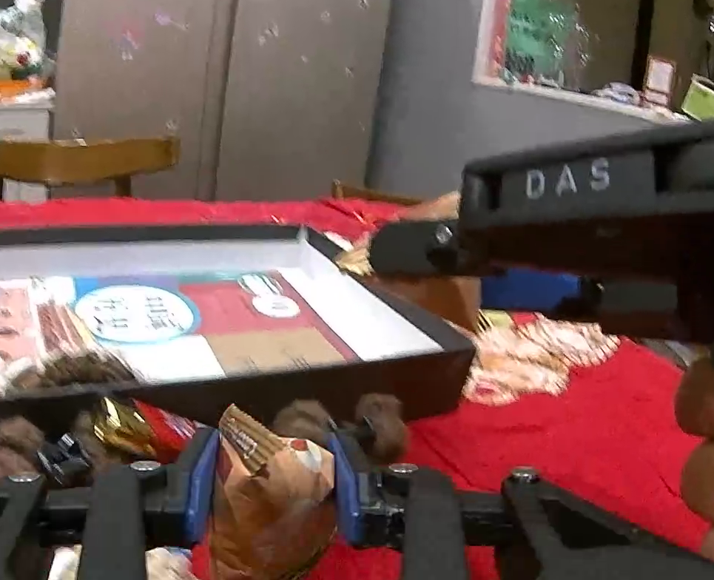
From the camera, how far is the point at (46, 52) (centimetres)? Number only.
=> 157.6
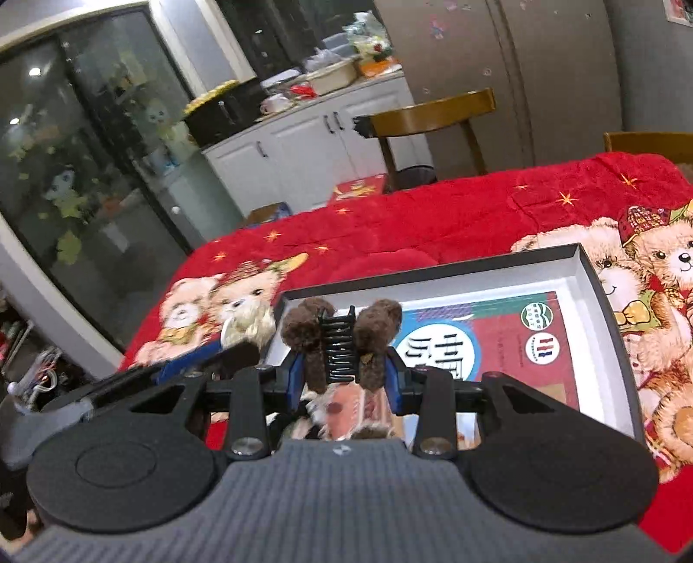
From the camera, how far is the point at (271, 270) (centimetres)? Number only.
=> 48.4
